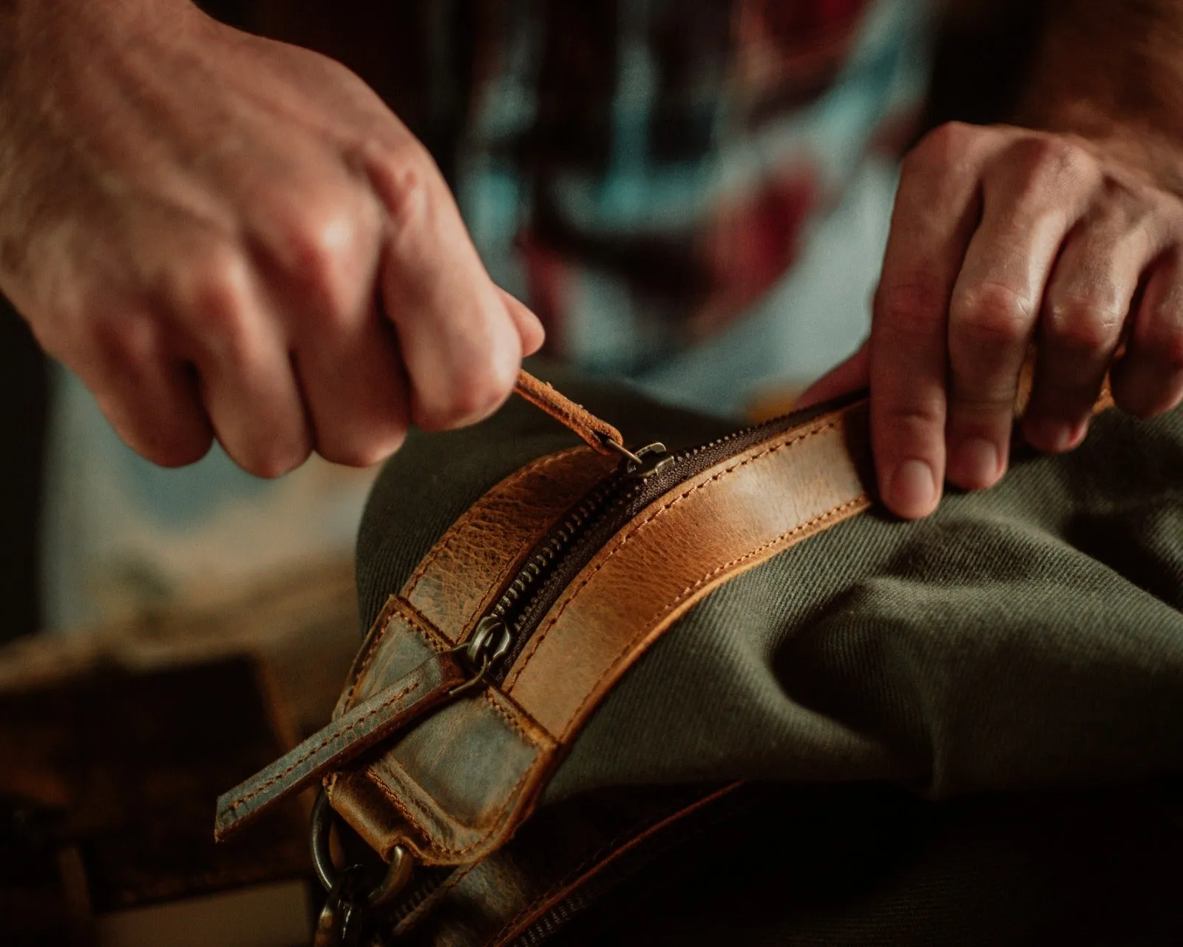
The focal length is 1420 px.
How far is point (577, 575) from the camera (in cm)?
32.6
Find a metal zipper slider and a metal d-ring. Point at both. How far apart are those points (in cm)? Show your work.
Metal zipper slider: at (483, 652), depth: about 32.6 cm
Metal d-ring: at (335, 875), depth: about 33.4 cm
Difference across the image: about 6.4 cm
Depth difference = 33.4 - 32.6 = 0.8 cm
Distance = sqrt(difference across the image^2 + depth difference^2) = sqrt(6.4^2 + 0.8^2) = 6.4 cm
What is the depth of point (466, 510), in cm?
35.7
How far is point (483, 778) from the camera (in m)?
0.319
